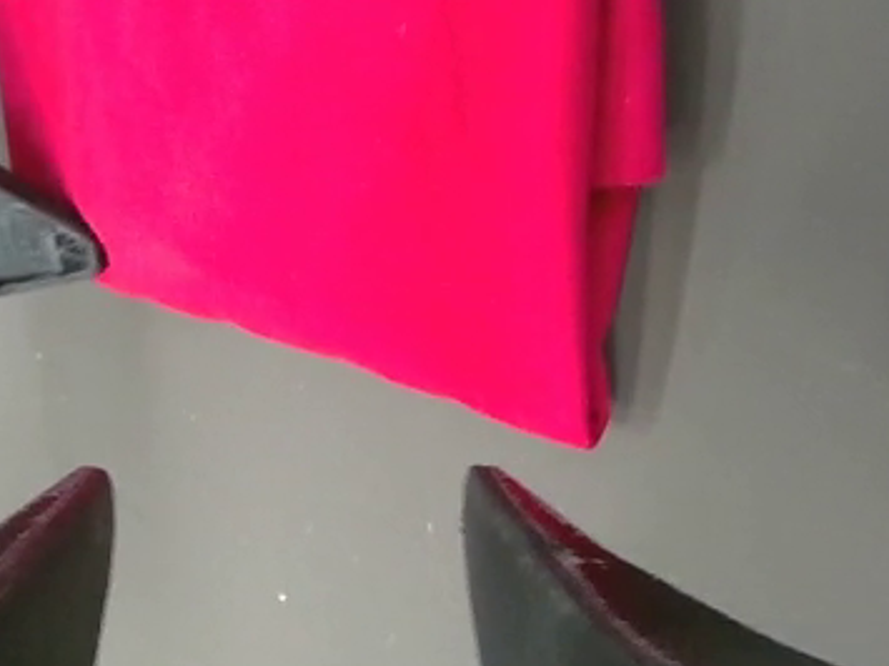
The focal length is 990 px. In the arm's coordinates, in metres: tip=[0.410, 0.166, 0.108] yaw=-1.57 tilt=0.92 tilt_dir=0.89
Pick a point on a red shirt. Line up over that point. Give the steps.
Red shirt: at (311, 46)
Spot straight below the gripper: (553, 363)
Offset right in the image: about -0.062 m
Offset up in the image: about 0.060 m
Image right, in the arm's axes = (cos(yaw), sin(yaw)) = (cos(-1.57), sin(-1.57)) = (0.001, -1.000)
Image up, in the arm's axes = (-sin(yaw), cos(yaw)) = (1.000, 0.001)
Move = offset right * image right + offset up * image up = -0.062 * (0.001, -1.000) + 0.060 * (1.000, 0.001) = (0.060, 0.062) m
Target = tip + move = (0.410, 0.166) + (0.060, 0.062) = (0.470, 0.228) m
Distance to move = sqrt(0.060^2 + 0.062^2) = 0.086 m
Lined up already (within 0.02 m)? 0.086 >= 0.02, so no
